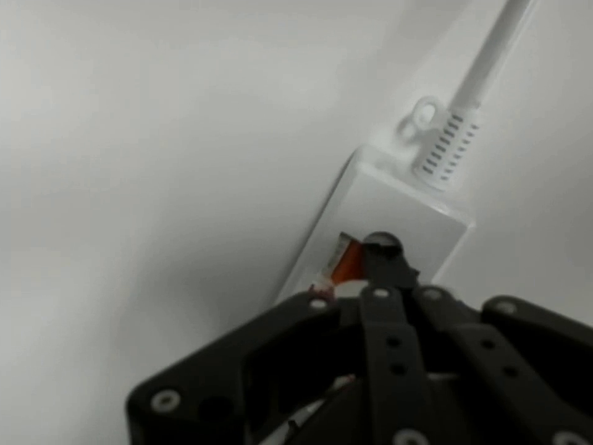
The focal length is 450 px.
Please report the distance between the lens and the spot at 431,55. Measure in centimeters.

18

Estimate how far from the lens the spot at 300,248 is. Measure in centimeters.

22

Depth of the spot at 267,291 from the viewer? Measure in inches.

9

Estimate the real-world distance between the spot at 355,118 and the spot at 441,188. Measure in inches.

2

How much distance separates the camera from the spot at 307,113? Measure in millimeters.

193

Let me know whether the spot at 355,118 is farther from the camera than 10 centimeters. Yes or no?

yes

